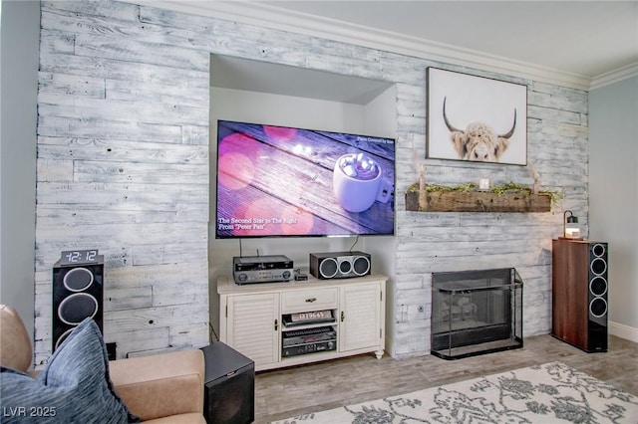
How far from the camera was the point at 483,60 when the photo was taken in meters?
2.92

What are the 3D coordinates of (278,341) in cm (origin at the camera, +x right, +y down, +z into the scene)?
(-31, 100, 237)

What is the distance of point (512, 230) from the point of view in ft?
10.2

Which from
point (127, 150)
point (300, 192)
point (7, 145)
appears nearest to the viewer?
point (7, 145)

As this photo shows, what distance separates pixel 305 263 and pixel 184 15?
7.28 feet

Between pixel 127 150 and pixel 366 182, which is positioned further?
pixel 366 182

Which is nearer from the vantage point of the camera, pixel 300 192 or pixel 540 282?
pixel 300 192

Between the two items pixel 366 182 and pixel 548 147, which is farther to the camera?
pixel 548 147

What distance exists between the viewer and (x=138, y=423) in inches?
46.9

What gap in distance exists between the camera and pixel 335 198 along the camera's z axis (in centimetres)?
259

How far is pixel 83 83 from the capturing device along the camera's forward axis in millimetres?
1980

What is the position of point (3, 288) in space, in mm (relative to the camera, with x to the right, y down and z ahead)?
(-1715, 414, 1674)

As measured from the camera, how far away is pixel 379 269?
118 inches

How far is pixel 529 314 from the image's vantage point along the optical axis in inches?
126

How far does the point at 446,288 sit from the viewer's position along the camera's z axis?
2768 mm

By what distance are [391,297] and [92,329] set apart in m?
2.24

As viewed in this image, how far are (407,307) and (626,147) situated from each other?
2.85 meters

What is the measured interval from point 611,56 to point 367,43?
2372 mm

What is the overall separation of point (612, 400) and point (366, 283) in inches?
70.1

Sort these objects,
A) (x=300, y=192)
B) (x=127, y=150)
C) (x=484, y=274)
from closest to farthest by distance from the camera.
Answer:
(x=127, y=150) < (x=300, y=192) < (x=484, y=274)

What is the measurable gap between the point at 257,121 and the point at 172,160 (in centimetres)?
100

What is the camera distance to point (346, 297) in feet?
8.36

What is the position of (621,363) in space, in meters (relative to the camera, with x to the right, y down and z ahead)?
(2.54, 1.28, 2.59)
